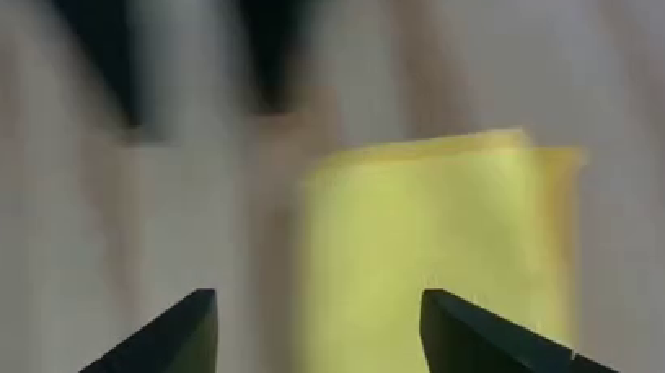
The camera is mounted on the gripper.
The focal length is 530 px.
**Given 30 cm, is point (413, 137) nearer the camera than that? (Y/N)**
Y.

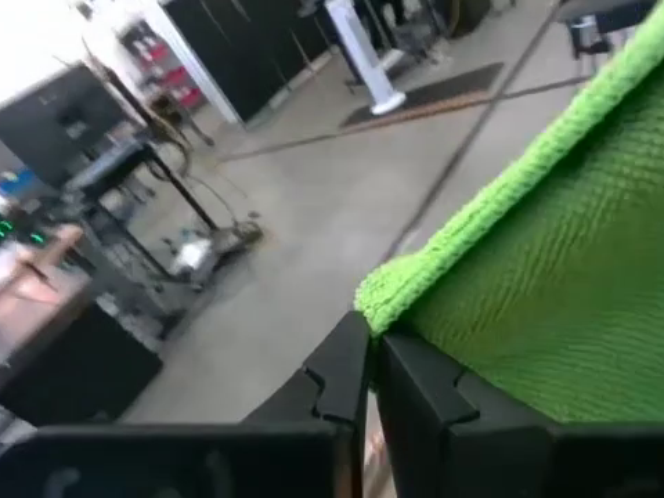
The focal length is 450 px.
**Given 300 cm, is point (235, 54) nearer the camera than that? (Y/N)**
N.

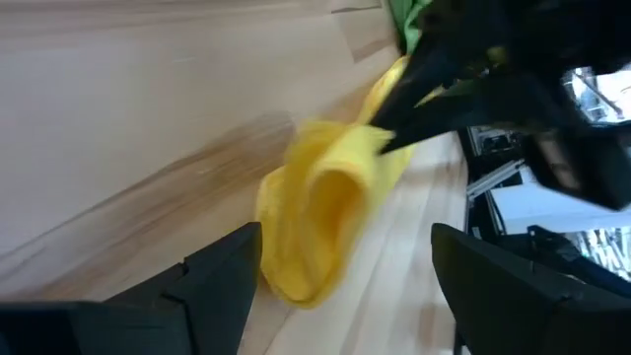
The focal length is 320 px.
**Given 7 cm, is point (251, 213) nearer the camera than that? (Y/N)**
N.

